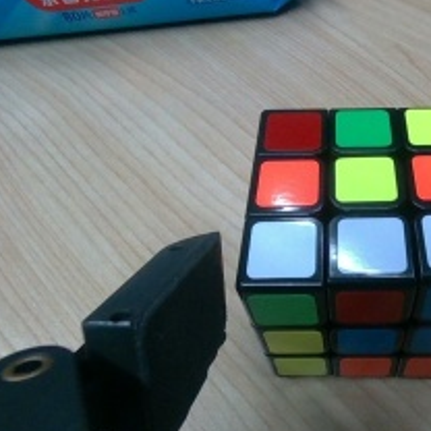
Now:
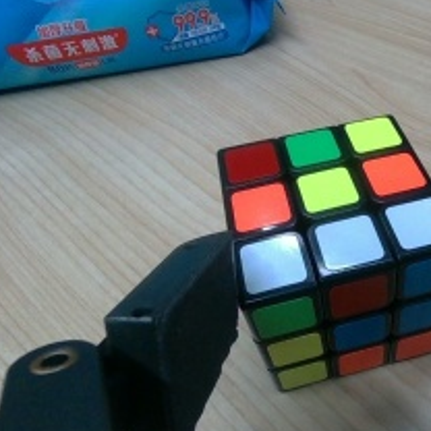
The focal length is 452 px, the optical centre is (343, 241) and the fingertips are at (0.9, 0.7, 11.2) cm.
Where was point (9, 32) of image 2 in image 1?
out of view
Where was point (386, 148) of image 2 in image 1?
out of view
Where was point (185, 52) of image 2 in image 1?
[212, 7]
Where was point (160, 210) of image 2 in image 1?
[183, 188]
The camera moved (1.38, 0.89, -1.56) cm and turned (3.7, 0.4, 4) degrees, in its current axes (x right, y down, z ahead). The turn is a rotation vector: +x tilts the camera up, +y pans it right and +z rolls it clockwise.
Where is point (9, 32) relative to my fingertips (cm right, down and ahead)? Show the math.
In image 1: out of view, so can't triangulate
Depth ≈ 23.4 cm
Right of the camera ≈ -17.5 cm
Down from the camera ≈ -11.0 cm
From the fingertips = (right, down, depth) - fingertips = (-17.5, -11.0, 23.4) - (0.9, 0.7, 11.2) = (-18.4, -11.7, 12.2) cm
If I closed now, would that point be between the fingertips? no
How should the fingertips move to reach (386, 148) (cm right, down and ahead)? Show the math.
In image 1: out of view, so can't triangulate
Depth ≈ 11.0 cm
Right of the camera = (x - centre x) * depth / focal length = (386 - 343) * 11.0 / 452 = 1.0 cm
Down from the camera = (y - centre y) * depth / focal length = (148 - 241) * 11.0 / 452 = -2.3 cm
From the fingertips = (right, down, depth) - fingertips = (1.0, -2.3, 11.0) - (0.9, 0.7, 11.2) = (0.1, -3.0, -0.2) cm
If I closed now, would that point be between the fingertips? no
